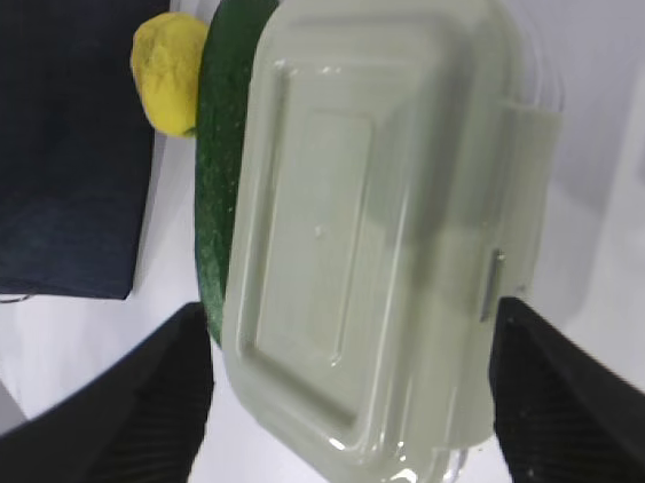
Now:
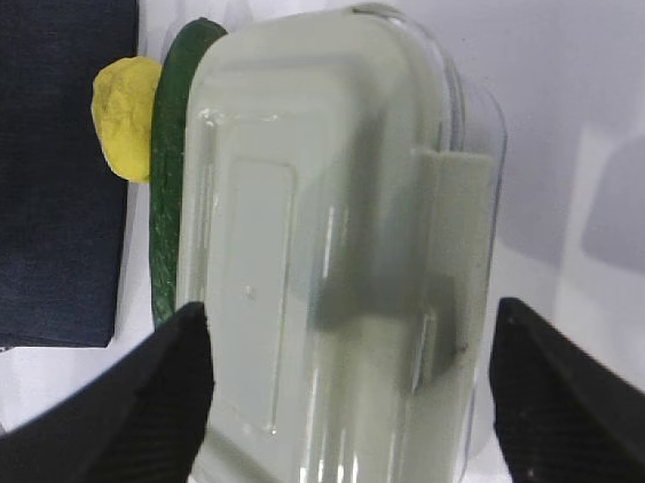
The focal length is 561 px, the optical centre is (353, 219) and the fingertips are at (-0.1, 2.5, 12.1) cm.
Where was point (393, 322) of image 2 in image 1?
[464, 262]
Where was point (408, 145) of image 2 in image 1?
[494, 99]
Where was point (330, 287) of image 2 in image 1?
[406, 230]
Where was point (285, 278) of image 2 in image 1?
[358, 221]
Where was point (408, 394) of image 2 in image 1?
[474, 322]
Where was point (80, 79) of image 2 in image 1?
[115, 33]
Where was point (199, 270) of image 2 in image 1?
[265, 210]
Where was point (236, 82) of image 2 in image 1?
[315, 37]
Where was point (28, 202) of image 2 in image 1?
[60, 151]
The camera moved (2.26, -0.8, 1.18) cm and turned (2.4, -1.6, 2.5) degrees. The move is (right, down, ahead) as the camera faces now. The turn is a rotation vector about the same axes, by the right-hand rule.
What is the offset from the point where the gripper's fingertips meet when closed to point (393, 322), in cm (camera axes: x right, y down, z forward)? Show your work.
Same point in image 1: (464, 262)
Lens distortion: small
Corrected for the turn = (464, 262) rotated by (-2.4, 1.6, -2.5) degrees = (483, 281)
Parallax in x = 483 - 393 = 90 px
Pixels from centre = 483 - 353 = 130 px
Depth = (focal length * move right - pixels from centre * move ahead) / parallax = (561 * 2.26 - 130 * 1.18) / 90 = (1267.86 - 153.4) / 90 = 1114.46 / 90 = 12.4 cm
Right of the camera = (x - centre x) * depth / focal length = (393 - 353) * 12.4 / 561 = 0.9 cm
Down from the camera = (y - centre y) * depth / focal length = (322 - 219) * 12.4 / 561 = 2.3 cm
From the fingertips = (right, down, depth) - fingertips = (0.9, 2.3, 12.4) - (-0.1, 2.5, 12.1) = (1.0, -0.2, 0.3) cm
Between the fingers? yes
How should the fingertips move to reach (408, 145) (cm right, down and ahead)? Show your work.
Same point in image 1: (494, 99)
Lens distortion: small
Corrected for the turn = (494, 99) rotated by (-2.4, 1.6, -2.5) degrees = (505, 116)
Parallax in x = 505 - 408 = 97 px
Pixels from centre = 505 - 353 = 152 px
Depth = (focal length * move right - pixels from centre * move ahead) / parallax = (561 * 2.26 - 152 * 1.18) / 97 = (1267.86 - 179.36) / 97 = 1088.5 / 97 = 11.2 cm
Right of the camera = (x - centre x) * depth / focal length = (408 - 353) * 11.2 / 561 = 1.1 cm
Down from the camera = (y - centre y) * depth / focal length = (145 - 219) * 11.2 / 561 = -1.5 cm
From the fingertips = (right, down, depth) - fingertips = (1.1, -1.5, 11.2) - (-0.1, 2.5, 12.1) = (1.2, -4.0, -0.9) cm
Between the fingers? no
